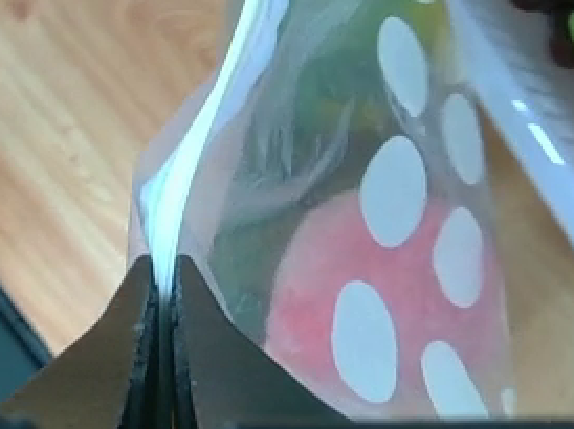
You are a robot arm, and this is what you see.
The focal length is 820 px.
Question: Distance, the spot at (x=453, y=49) to the spot at (x=21, y=354) (mm)?
Answer: 290 mm

Question: For my depth test, please say which of the spot at (x=21, y=9) and the spot at (x=453, y=49) is the farther object.
Answer: the spot at (x=21, y=9)

Question: Checking: how far is the spot at (x=21, y=354) from my camera right now (mm)?
Answer: 437 mm

Question: Distance from the spot at (x=51, y=132) to the spot at (x=74, y=285) (mm)?
Answer: 87 mm

Question: How much distance separates the camera from the spot at (x=51, y=132) (mm)?
Answer: 445 mm

Question: Let me know the depth of the spot at (x=570, y=206). Measure in mm.
Answer: 271 mm

Question: How far into the scene is the spot at (x=74, y=285), counting from the camera (mm)?
Answer: 434 mm

